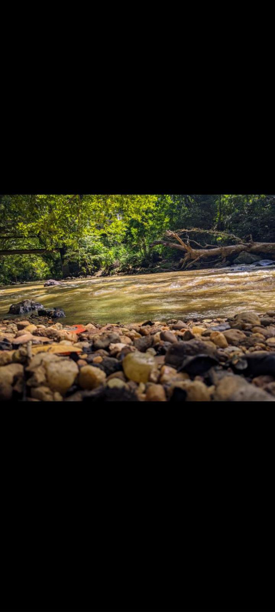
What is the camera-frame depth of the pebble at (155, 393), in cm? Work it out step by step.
Opposite edges: (145, 392), (165, 392)
True size parallel to the image plane ~ 2.9 cm
Size in pixels = 165 - 145 = 20 px
Focal length ~ 340 px
Depth = focal length * true size / size in pixels = 340 * 2.9 / 20 = 49.3 cm
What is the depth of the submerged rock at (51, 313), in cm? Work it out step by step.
Opposite edges: (37, 313), (65, 313)
True size parallel to the image plane ~ 13.0 cm
Size in pixels = 65 - 37 = 28 px
Depth = focal length * true size / size in pixels = 340 * 13.0 / 28 = 157.9 cm
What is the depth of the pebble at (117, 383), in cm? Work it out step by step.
Opposite edges: (106, 382), (126, 383)
True size parallel to the image plane ~ 3.0 cm
Size in pixels = sqrt((126 - 106)**2 + (383 - 382)**2) = 20 px
Depth = focal length * true size / size in pixels = 340 * 3.0 / 20 = 51.0 cm
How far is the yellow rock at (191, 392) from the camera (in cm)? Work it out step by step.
Opposite edges: (169, 390), (213, 390)
True size parallel to the image plane ~ 6.6 cm
Size in pixels = 213 - 169 = 44 px
Depth = focal length * true size / size in pixels = 340 * 6.6 / 44 = 51.0 cm
